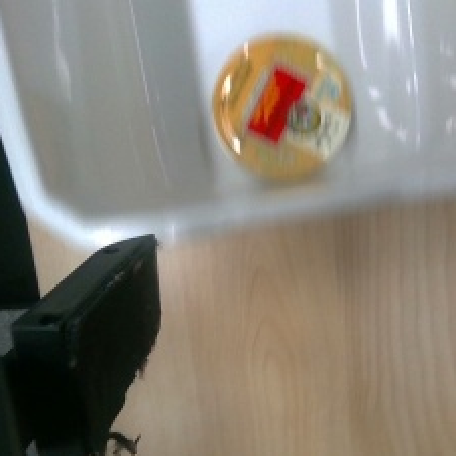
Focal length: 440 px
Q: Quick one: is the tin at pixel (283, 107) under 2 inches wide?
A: no
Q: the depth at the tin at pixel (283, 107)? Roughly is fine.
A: Looks like 23 centimeters.
